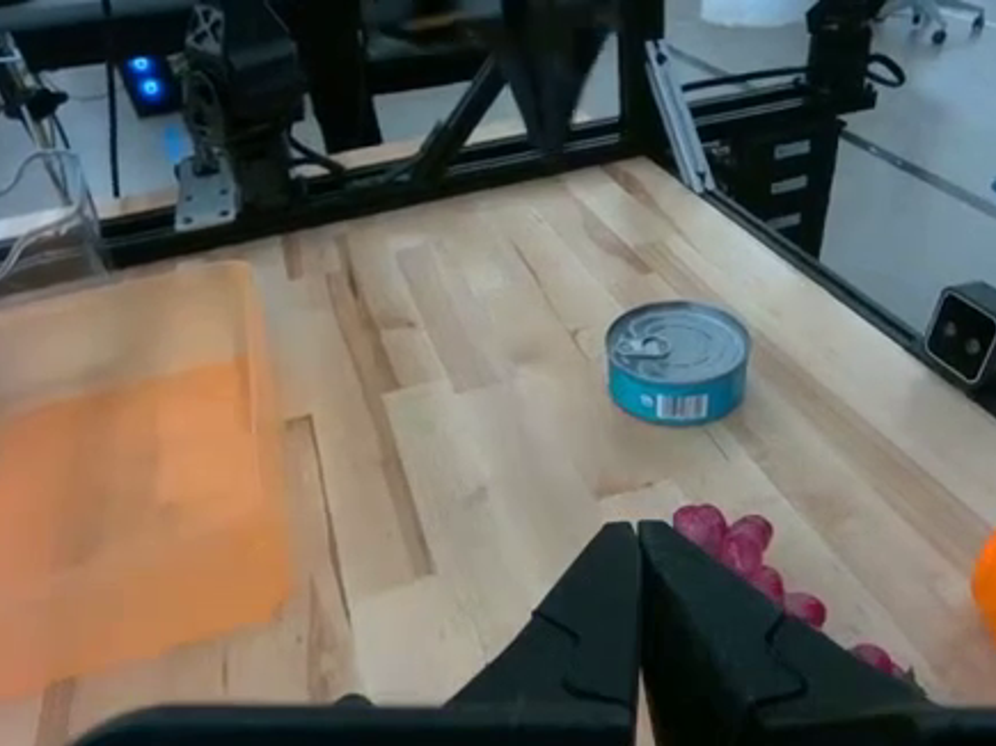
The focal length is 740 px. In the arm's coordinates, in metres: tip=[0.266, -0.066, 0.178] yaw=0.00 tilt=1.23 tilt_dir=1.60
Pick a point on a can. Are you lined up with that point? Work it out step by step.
Can: at (678, 344)
Where the gripper would land if lowered straight down: below the image
Error right in the image ~ 0.041 m
Error up in the image ~ 0.295 m
Image right, in the arm's axes = (cos(yaw), sin(yaw)) = (cos(0.00), sin(0.00)) = (1.000, 0.000)
Image up, in the arm's axes = (-sin(yaw), cos(yaw)) = (0.000, 1.000)
Move = error right * image right + error up * image up = 0.041 * (1.000, 0.000) + 0.295 * (0.000, 1.000) = (0.041, 0.295) m
New position = tip + move = (0.266, -0.066) + (0.041, 0.295) = (0.307, 0.229) m
Distance to move = sqrt(0.041**2 + 0.295**2) = 0.298 m
Lined up (within 0.02 m)? 0.298 >= 0.02, so no
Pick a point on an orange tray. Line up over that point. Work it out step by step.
Orange tray: at (62, 527)
Where the gripper would land if lowered straight down: below the image
Error right in the image ~ -0.302 m
Error up in the image ~ 0.198 m
Image right, in the arm's axes = (cos(yaw), sin(yaw)) = (cos(0.00), sin(0.00)) = (1.000, 0.000)
Image up, in the arm's axes = (-sin(yaw), cos(yaw)) = (0.000, 1.000)
Move = error right * image right + error up * image up = -0.302 * (1.000, 0.000) + 0.198 * (0.000, 1.000) = (-0.302, 0.198) m
New position = tip + move = (0.266, -0.066) + (-0.302, 0.198) = (-0.036, 0.132) m
Distance to move = sqrt((-0.302)**2 + 0.198**2) = 0.361 m
Already lined up (within 0.02 m)? 0.361 >= 0.02, so no
